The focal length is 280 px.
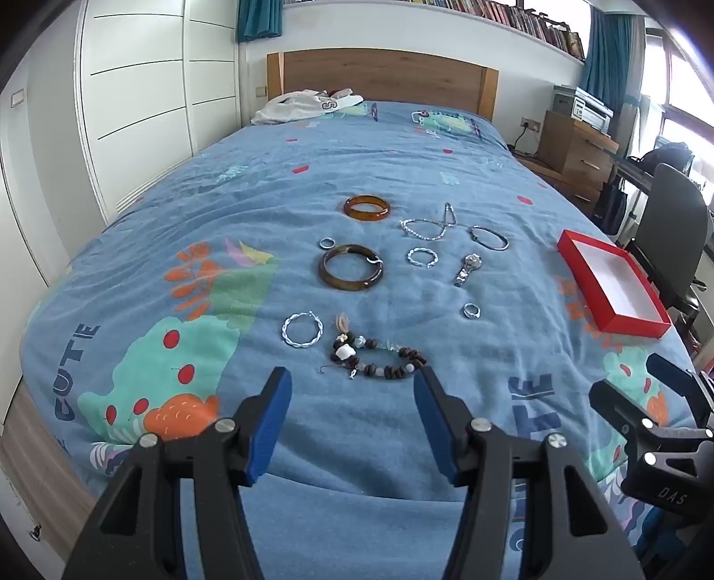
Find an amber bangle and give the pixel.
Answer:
(366, 207)

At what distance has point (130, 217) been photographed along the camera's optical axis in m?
0.487

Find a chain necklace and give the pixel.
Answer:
(428, 225)

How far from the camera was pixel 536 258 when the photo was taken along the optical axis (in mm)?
362

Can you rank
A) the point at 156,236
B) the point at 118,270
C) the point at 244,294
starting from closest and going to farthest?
the point at 244,294 → the point at 118,270 → the point at 156,236

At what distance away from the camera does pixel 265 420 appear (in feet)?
0.267

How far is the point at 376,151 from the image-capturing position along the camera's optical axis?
700 millimetres

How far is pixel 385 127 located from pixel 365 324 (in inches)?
44.30

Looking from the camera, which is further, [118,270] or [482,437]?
[118,270]

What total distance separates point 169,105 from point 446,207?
4.685 ft

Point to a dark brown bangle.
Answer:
(350, 267)

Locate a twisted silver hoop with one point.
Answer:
[302,335]

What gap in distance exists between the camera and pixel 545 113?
1.303 m

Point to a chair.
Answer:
[673,214]

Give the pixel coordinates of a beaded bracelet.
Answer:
(378, 357)

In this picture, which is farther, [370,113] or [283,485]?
[370,113]

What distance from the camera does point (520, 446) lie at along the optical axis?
0.216 feet

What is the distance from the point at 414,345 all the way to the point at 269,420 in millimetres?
192

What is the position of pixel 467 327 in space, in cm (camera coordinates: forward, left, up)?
(26.8, -12.0, -2.8)

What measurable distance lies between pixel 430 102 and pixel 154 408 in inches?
78.88

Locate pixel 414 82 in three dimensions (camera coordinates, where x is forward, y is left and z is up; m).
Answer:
(1.344, -0.402, 1.431)

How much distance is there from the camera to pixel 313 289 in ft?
1.002

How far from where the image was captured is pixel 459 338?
0.259 metres
